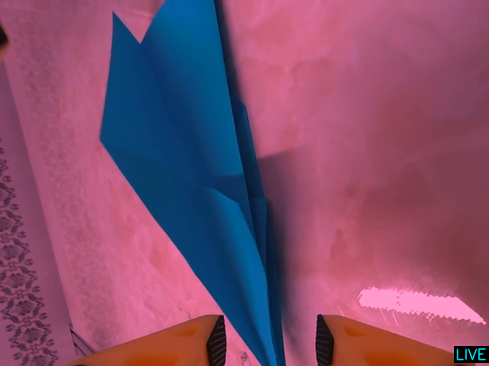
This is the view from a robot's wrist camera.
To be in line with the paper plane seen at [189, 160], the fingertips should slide 4 cm left.
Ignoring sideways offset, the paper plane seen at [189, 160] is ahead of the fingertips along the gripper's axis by 9 cm.
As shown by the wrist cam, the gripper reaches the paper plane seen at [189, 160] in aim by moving up.
